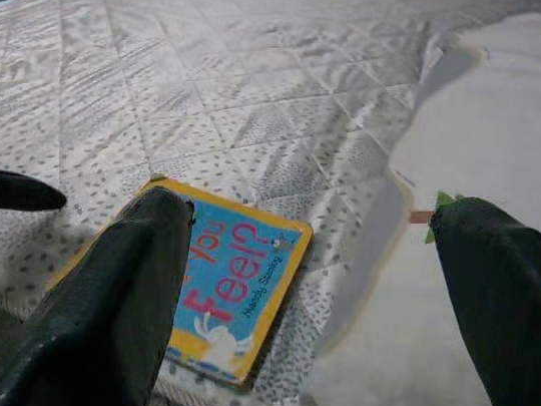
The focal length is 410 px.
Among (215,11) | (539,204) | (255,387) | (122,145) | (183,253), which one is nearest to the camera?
(183,253)

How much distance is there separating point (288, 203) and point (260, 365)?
181 millimetres

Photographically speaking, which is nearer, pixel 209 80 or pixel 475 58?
pixel 475 58

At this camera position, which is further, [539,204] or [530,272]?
[539,204]

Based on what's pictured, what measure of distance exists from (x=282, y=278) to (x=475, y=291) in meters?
0.292

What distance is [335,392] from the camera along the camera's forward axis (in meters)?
0.243

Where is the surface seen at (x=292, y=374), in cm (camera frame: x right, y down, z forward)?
(1.6, 12.8, 31.0)

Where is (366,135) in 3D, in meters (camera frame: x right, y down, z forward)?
(0.128, -0.090, 0.543)

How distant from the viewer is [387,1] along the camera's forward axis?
3.171 ft

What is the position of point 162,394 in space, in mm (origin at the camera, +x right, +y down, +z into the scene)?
(-78, 138, 301)

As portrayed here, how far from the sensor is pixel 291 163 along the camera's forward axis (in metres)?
0.495

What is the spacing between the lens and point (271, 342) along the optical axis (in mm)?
330

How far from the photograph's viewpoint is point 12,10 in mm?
904

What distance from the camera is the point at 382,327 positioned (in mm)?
231

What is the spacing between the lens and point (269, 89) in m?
0.631

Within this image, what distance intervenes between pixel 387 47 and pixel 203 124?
1.375 feet

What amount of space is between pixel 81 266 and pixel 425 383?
0.638 ft

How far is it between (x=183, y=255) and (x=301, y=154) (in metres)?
0.421

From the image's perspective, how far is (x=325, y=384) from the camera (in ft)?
0.822

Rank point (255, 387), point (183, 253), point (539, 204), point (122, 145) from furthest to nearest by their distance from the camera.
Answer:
1. point (122, 145)
2. point (255, 387)
3. point (539, 204)
4. point (183, 253)

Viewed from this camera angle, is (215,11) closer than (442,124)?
No

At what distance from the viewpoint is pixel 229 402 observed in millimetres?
296

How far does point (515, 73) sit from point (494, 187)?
15.0 centimetres
